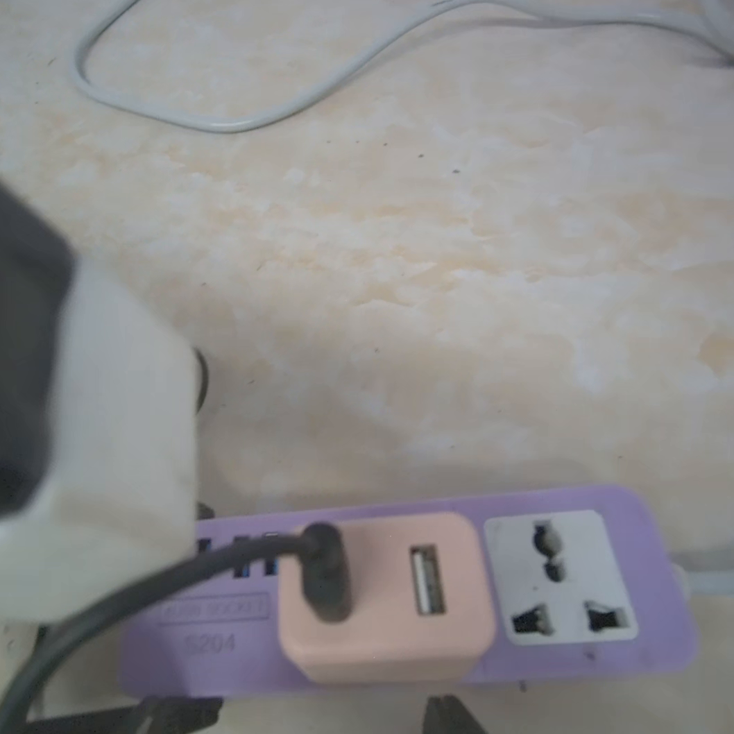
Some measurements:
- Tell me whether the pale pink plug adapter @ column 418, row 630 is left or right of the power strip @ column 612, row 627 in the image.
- left
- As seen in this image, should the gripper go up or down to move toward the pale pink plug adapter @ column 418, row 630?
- up
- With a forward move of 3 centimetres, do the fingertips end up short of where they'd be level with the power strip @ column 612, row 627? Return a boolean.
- false
